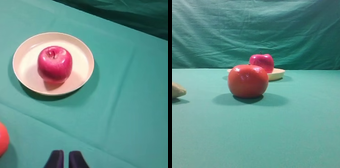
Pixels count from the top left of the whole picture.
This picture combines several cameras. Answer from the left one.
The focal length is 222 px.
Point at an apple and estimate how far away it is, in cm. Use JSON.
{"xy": [54, 64], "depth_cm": 44.0}
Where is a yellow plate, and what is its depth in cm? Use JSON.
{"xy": [27, 50], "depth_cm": 53.7}
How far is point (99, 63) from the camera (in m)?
0.534
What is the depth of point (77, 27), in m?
0.595
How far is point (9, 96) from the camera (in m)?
0.479
